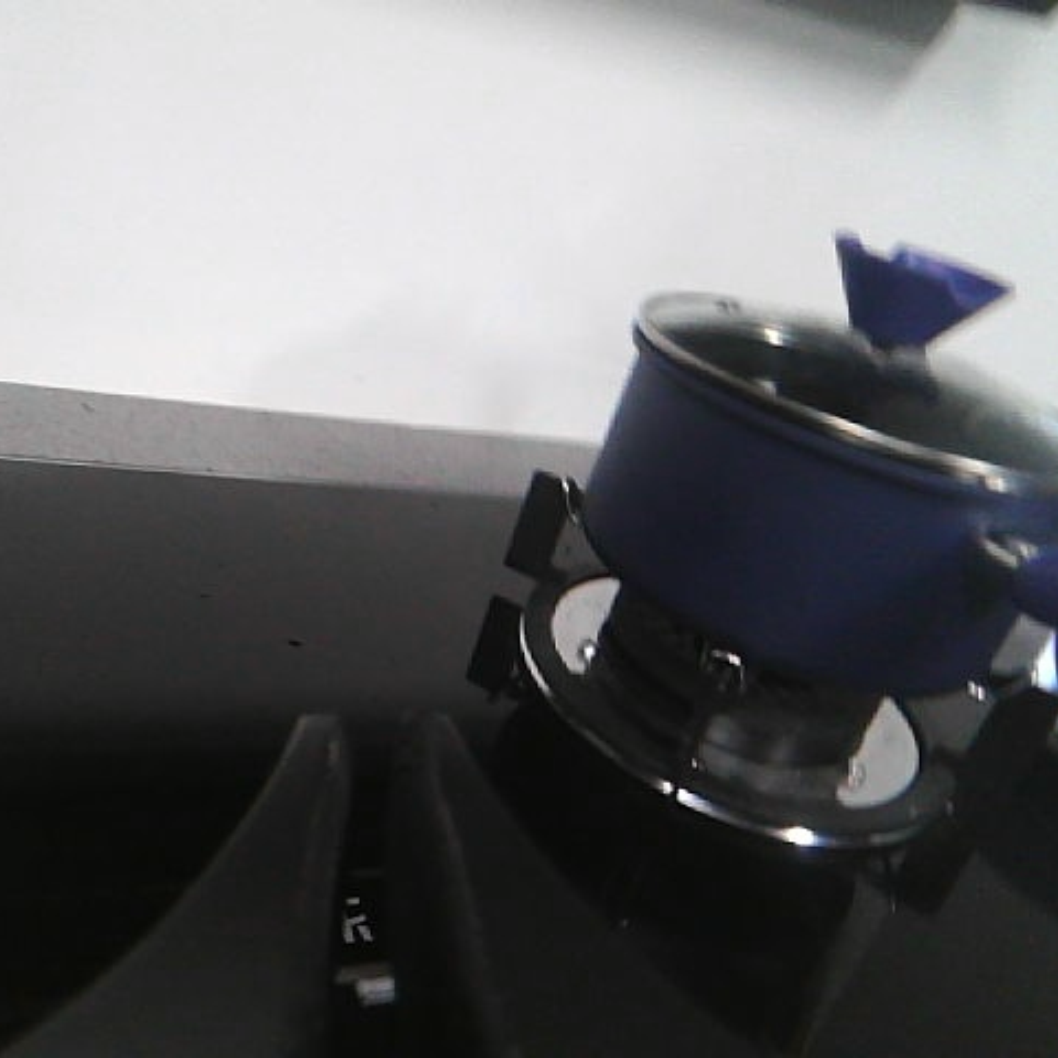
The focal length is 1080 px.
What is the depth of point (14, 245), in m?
0.546
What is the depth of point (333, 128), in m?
0.566
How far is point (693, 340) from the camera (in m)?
0.384
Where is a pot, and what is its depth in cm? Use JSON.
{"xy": [845, 505], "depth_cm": 33.7}
